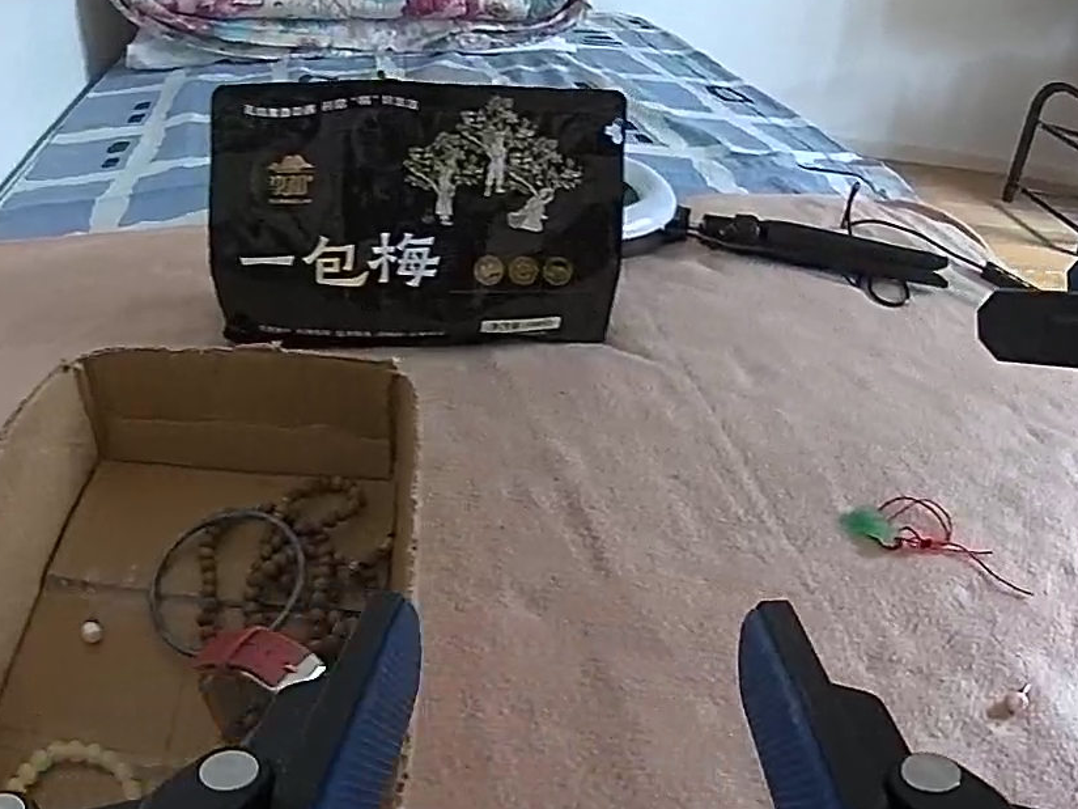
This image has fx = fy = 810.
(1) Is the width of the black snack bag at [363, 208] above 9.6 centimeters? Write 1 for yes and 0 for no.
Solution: 1
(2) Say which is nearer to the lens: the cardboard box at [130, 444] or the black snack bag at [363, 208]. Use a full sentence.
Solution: In the comparison between the cardboard box at [130, 444] and the black snack bag at [363, 208], the closer to the camera is the cardboard box.
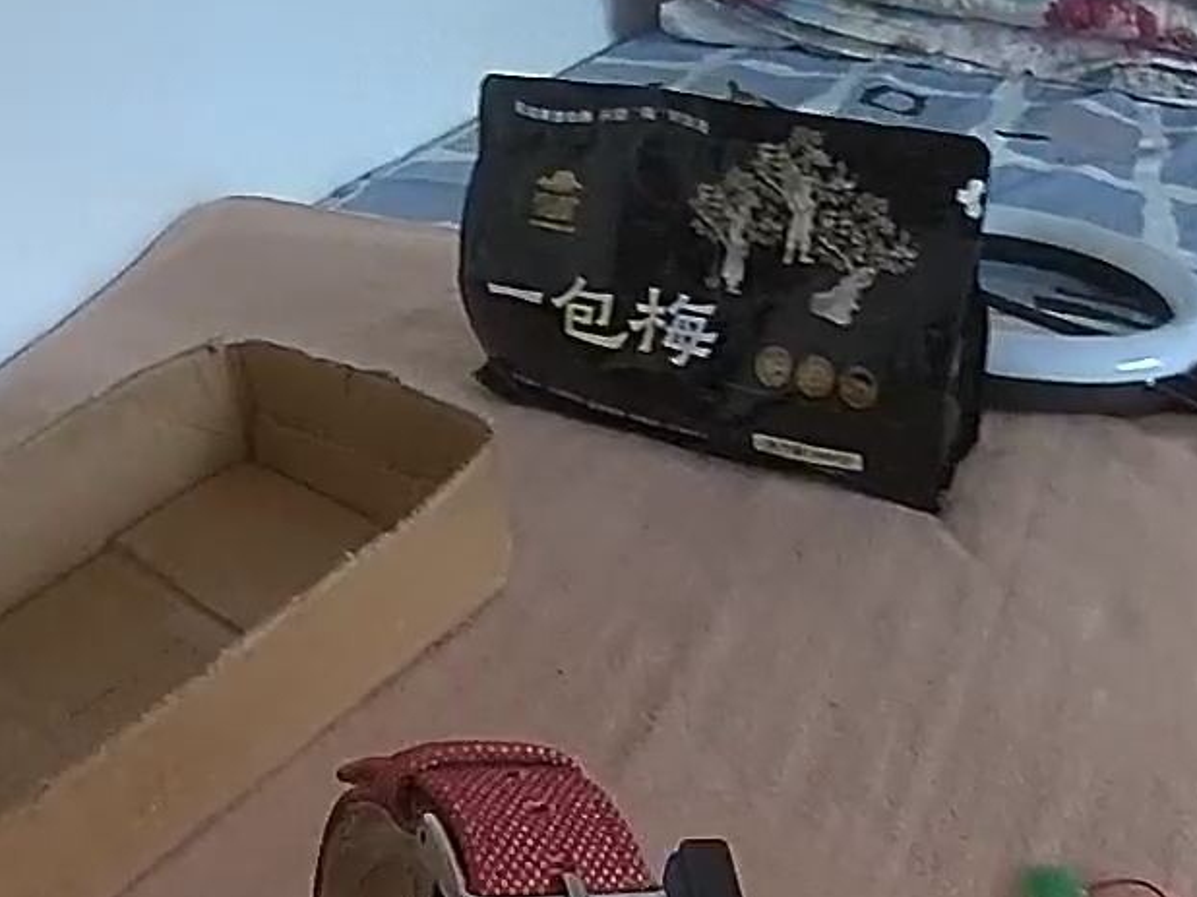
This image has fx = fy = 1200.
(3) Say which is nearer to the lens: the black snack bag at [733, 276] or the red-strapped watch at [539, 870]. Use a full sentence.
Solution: In the comparison between the black snack bag at [733, 276] and the red-strapped watch at [539, 870], the closer to the camera is the red-strapped watch.
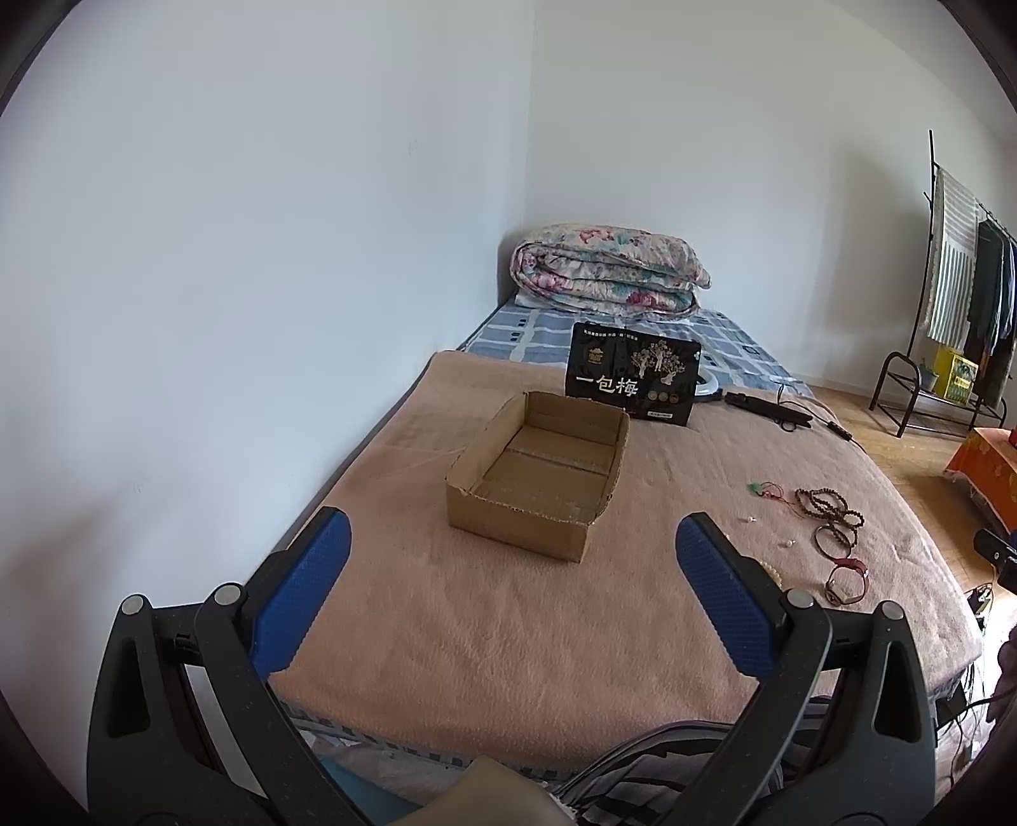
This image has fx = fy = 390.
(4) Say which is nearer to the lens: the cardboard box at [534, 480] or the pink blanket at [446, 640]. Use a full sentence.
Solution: In the comparison between the cardboard box at [534, 480] and the pink blanket at [446, 640], the closer to the camera is the pink blanket.
